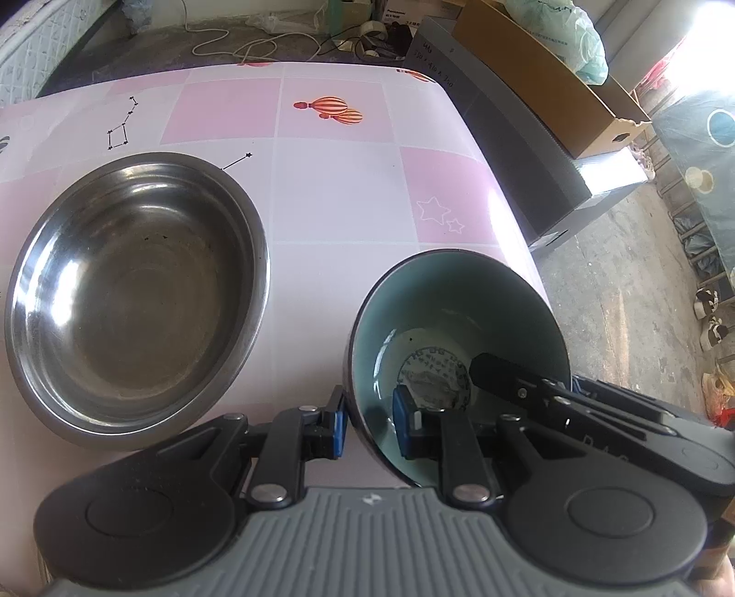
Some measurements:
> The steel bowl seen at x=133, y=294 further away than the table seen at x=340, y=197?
no
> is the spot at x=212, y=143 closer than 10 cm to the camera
no
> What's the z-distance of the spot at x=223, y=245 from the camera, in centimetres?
18.2 cm
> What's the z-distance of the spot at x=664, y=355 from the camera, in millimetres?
989 mm
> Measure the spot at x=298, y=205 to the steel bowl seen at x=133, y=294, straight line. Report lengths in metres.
0.127 m
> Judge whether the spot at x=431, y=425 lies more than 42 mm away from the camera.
yes
